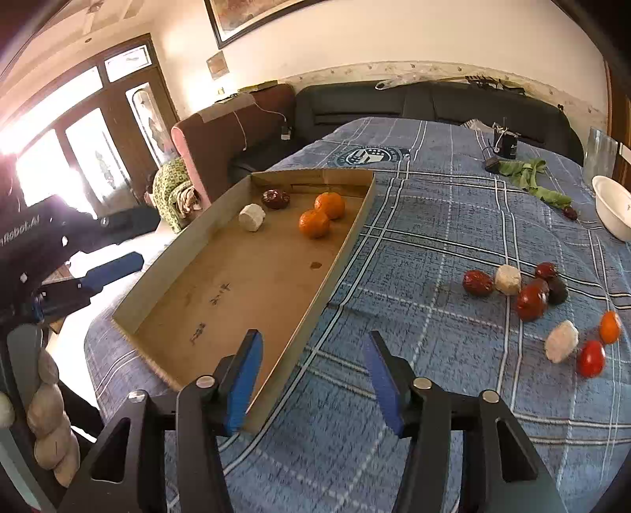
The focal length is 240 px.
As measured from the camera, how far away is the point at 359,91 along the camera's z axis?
44.80 inches

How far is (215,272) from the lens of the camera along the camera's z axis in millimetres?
259

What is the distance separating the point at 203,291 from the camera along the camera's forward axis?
0.791 feet

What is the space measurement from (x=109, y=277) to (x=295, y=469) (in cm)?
19.1

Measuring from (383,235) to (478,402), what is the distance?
20.9 centimetres

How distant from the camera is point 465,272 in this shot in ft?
0.634

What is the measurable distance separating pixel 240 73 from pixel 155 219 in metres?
2.456

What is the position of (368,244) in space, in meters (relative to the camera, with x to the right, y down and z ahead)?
(0.059, -0.029, 0.245)

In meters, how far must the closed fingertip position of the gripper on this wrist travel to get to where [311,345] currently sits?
0.055

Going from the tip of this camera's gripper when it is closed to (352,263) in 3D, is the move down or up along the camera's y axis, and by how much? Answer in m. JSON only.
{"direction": "up", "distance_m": 0.045}

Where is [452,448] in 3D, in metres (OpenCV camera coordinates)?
(0.087, 0.110, 0.101)

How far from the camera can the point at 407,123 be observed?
1.740ft

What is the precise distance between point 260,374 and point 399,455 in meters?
0.115

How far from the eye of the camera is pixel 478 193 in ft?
0.868

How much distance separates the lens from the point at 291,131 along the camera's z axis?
1.499 m

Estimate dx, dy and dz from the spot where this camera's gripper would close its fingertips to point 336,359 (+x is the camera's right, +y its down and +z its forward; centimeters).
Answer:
(1.7, 2.7, 3.9)

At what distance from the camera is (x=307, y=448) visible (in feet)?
0.412

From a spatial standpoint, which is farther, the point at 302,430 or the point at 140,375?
the point at 140,375

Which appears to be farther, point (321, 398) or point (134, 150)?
point (134, 150)

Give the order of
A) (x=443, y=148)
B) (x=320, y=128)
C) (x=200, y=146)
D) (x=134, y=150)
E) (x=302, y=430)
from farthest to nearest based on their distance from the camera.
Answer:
(x=134, y=150), (x=320, y=128), (x=200, y=146), (x=443, y=148), (x=302, y=430)

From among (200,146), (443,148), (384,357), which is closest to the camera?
(384,357)

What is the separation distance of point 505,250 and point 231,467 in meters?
0.312

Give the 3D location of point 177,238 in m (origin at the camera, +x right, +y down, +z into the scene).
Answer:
(-0.171, -0.043, 0.272)

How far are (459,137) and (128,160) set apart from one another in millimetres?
3319

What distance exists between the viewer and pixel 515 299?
0.517 feet

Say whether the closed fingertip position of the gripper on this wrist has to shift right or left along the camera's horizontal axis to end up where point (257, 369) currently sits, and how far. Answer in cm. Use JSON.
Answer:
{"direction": "left", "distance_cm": 2.6}

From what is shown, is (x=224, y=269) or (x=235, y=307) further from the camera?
(x=224, y=269)
